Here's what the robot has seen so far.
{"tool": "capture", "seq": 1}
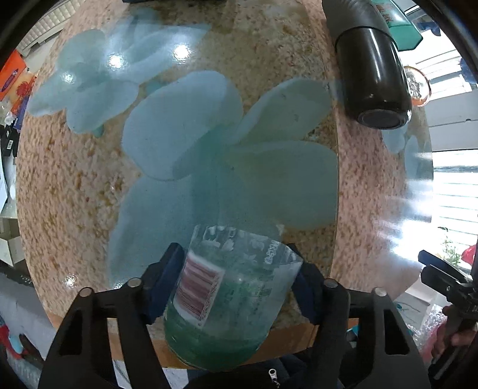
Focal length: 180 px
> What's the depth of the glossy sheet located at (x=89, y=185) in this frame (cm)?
It's about 10.0 centimeters away.
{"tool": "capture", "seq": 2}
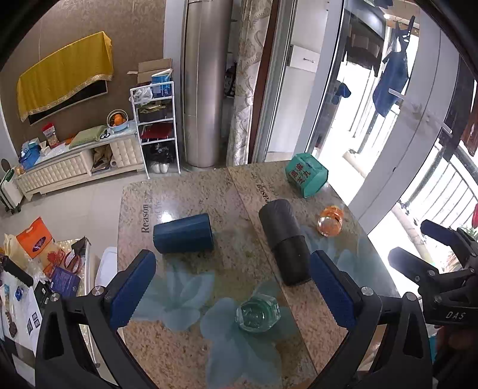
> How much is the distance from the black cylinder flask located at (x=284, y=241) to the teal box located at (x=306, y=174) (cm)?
Somewhere around 20.7 centimeters.
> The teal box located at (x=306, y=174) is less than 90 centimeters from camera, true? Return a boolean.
True
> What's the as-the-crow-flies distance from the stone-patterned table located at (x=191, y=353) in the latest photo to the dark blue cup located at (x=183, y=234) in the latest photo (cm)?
Approximately 21.9 centimeters.
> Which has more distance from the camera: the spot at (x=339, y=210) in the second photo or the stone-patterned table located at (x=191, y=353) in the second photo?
The spot at (x=339, y=210) in the second photo is the farther one.
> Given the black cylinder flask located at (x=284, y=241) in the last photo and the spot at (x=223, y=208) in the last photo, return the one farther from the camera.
The spot at (x=223, y=208) in the last photo.
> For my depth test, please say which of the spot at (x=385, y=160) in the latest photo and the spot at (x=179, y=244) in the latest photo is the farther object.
The spot at (x=385, y=160) in the latest photo is further.
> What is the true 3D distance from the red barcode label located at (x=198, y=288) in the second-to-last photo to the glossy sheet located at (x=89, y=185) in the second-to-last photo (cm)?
Approximately 10.2 centimeters.
